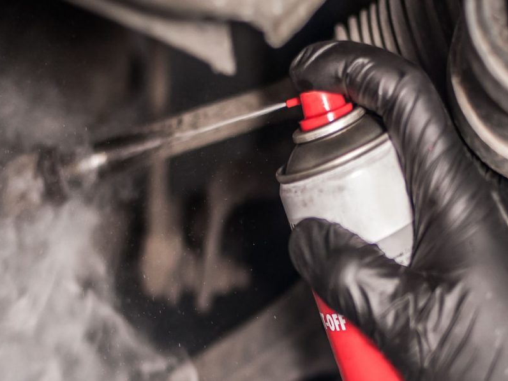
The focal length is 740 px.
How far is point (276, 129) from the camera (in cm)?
51.7
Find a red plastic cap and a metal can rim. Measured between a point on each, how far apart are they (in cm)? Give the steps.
Red plastic cap: at (320, 108), depth ≈ 41.9 cm
Metal can rim: at (330, 163), depth ≈ 39.3 cm
Difference in the image plane ≈ 3.2 cm
Depth difference = 41.9 − 39.3 = 2.6 cm
Distance = √(difference in the image plane² + depth difference²) = √(3.2² + 2.6²) = 4.1 cm
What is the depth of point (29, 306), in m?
0.412
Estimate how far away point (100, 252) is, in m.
0.437
